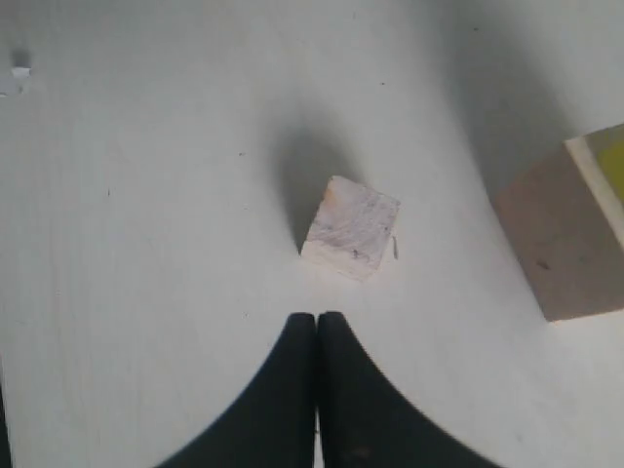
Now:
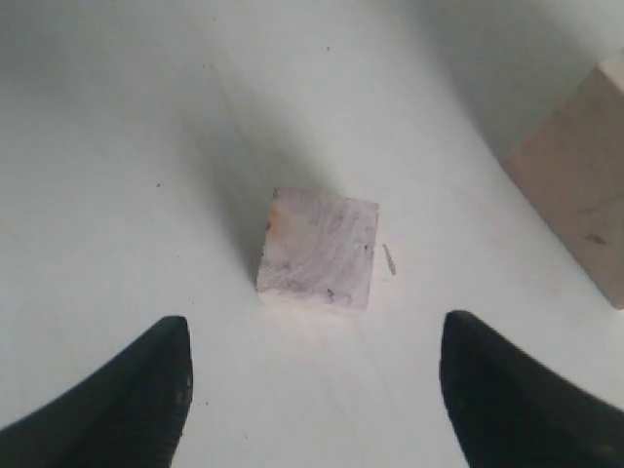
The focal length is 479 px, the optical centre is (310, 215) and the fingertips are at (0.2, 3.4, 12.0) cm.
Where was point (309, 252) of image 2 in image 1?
[347, 222]
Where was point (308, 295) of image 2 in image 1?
[340, 251]
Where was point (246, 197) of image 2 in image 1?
[301, 178]
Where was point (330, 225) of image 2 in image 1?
[365, 207]
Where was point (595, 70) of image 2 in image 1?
[561, 145]
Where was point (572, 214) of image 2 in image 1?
[531, 244]
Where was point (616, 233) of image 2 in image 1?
[557, 262]
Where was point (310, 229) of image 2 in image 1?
[351, 207]
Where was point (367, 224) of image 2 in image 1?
[389, 213]
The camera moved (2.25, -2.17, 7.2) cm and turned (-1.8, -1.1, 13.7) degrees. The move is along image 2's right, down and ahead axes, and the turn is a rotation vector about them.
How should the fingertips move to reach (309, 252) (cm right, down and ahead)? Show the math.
Match in image 1: (347, 222)
Lens distortion: small
Without the rotation = (347, 222) rotated by (1.8, 1.1, -13.7) degrees = (355, 197)
Parallax in y = 197 - 252 = -55 px
Pixels from centre = 197 - 215 = -18 px
Depth = (focal length * move down - pixels from centre * move ahead) / parallax = (479 * (-2.17) - (-18) * 7.2) / (-55) = (-1039.43 - (-129.6)) / (-55) = -909.83 / (-55) = 16.5 cm
Right of the camera = (x - centre x) * depth / focal length = (309 - 310) * 16.5 / 479 = 0.0 cm
Down from the camera = (y - centre y) * depth / focal length = (252 - 215) * 16.5 / 479 = 1.3 cm
Offset = (right, down, depth) - fingertips = (0.0, 1.3, 16.5) - (0.2, 3.4, 12.0) = (-0.2, -2.1, 4.5) cm
Between the fingers? no
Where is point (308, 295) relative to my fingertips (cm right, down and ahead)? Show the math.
Match in image 1: (340, 251)
Lens distortion: small
Without the rotation = (340, 251) rotated by (1.8, 1.1, -13.7) degrees = (355, 227)
Parallax in y = 227 - 295 = -68 px
Pixels from centre = 227 - 215 = 12 px
Depth = (focal length * move down - pixels from centre * move ahead) / parallax = (479 * (-2.17) - 12 * 7.2) / (-68) = (-1039.43 - 86.4) / (-68) = -1125.83 / (-68) = 16.6 cm
Right of the camera = (x - centre x) * depth / focal length = (308 - 310) * 16.6 / 479 = -0.1 cm
Down from the camera = (y - centre y) * depth / focal length = (295 - 215) * 16.6 / 479 = 2.8 cm
Offset = (right, down, depth) - fingertips = (-0.1, 2.8, 16.6) - (0.2, 3.4, 12.0) = (-0.3, -0.6, 4.6) cm
Between the fingers? no
